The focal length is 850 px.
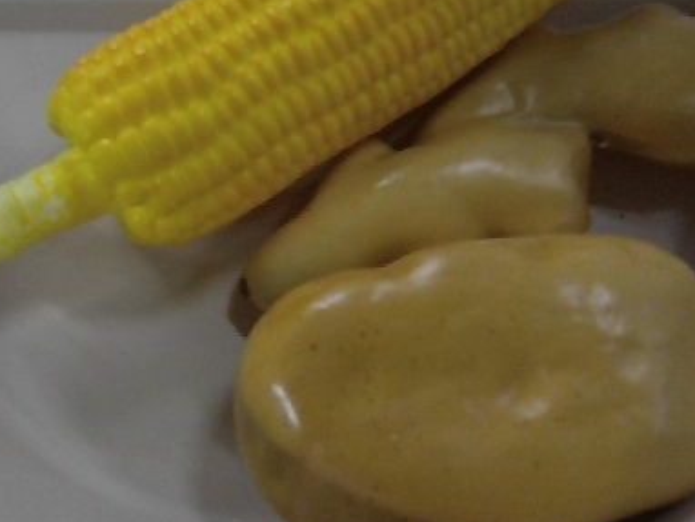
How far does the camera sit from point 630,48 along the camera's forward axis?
0.675 feet

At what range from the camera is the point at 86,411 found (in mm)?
196

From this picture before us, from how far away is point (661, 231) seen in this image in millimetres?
222

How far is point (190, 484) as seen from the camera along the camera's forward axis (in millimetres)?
189

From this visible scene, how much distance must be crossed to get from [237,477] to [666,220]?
0.125 metres

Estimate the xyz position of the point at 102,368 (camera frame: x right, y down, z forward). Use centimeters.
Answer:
(-5.9, 2.6, 20.1)

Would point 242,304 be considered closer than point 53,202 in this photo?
No

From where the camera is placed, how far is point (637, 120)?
206 mm

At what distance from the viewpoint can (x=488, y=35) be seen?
20.7 centimetres

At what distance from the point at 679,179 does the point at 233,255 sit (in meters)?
0.115

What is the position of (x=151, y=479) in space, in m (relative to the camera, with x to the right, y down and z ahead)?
(-0.043, 0.048, 0.189)

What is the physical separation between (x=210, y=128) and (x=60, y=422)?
7.6 cm

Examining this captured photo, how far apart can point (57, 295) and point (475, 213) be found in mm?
103

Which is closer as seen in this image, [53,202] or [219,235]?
[53,202]

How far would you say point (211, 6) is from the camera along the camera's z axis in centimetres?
19.0

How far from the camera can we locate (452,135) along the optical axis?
0.656ft

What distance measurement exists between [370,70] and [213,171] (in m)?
0.044

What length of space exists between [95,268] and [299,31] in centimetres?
7.7

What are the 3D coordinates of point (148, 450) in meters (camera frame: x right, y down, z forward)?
(-0.045, 0.043, 0.193)

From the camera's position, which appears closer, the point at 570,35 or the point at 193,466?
the point at 193,466

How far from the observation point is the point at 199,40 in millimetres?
187
